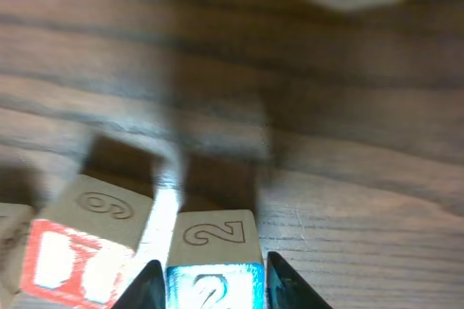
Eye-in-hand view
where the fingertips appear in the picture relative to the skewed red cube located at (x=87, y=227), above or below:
below
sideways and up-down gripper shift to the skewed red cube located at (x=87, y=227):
left: 3.4 cm / up: 1.8 cm
